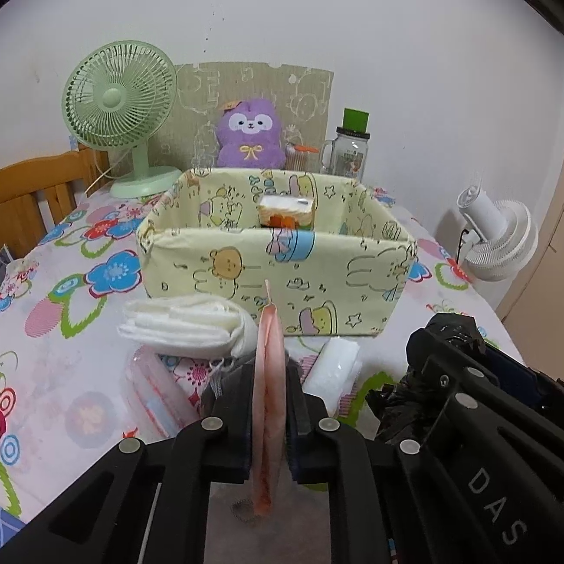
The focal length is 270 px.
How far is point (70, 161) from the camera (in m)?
0.48
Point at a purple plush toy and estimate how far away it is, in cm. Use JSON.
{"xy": [249, 135], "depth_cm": 45.5}
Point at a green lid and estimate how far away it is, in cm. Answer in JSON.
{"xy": [355, 119], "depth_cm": 41.6}
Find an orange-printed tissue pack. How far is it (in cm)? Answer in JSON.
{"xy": [286, 211], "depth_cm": 24.1}
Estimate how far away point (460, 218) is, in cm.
70.5
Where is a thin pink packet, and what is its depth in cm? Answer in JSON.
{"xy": [269, 347], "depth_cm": 9.1}
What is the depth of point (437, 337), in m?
0.10
